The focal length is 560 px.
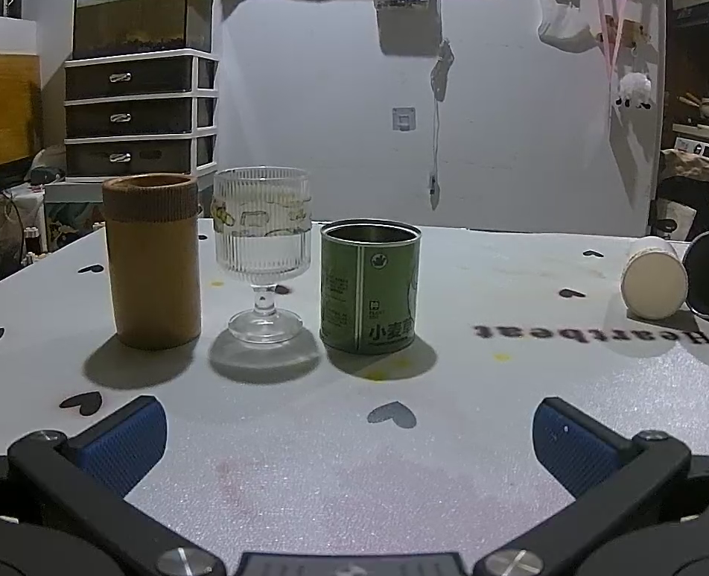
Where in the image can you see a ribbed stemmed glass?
[264, 253]

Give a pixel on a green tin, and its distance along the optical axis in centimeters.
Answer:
(368, 288), 38.3 centimeters

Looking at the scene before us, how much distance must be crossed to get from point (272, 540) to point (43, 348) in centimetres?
26.6

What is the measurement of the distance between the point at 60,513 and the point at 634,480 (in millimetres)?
91

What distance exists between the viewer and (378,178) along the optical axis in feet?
4.434

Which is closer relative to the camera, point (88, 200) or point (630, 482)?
point (630, 482)

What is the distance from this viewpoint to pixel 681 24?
275.2 cm

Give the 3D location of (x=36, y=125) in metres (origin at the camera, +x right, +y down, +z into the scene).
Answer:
(-0.905, -0.456, 1.347)

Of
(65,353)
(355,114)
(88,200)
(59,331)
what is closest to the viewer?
(65,353)

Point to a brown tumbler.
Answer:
(154,261)

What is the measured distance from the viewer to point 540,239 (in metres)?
0.717

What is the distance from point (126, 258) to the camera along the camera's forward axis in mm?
368

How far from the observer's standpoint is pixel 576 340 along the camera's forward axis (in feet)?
1.389

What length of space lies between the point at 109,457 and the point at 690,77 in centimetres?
388.9

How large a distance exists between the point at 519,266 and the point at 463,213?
2.540ft

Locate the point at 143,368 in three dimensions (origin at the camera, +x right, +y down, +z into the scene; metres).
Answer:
(-0.146, 0.057, 0.365)

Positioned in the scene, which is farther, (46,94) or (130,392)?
(46,94)

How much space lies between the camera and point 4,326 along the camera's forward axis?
409 mm

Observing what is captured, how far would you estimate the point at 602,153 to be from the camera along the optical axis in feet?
4.166

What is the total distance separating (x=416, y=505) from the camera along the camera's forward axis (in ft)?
0.810
